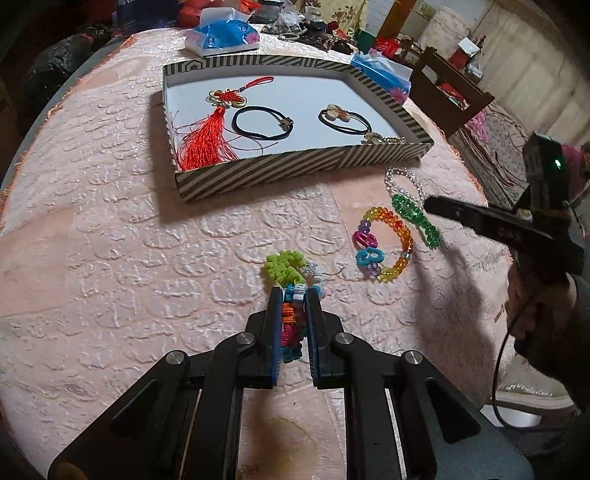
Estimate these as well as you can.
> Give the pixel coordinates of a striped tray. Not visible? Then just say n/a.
(295,166)
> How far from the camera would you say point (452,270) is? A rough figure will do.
It's roughly 0.21m from the lens.
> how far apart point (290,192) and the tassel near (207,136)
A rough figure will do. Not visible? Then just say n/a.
My estimate is 0.10m.
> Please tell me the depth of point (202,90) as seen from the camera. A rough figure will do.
The depth is 0.24m.
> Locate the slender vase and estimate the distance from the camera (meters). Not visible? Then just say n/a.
n/a
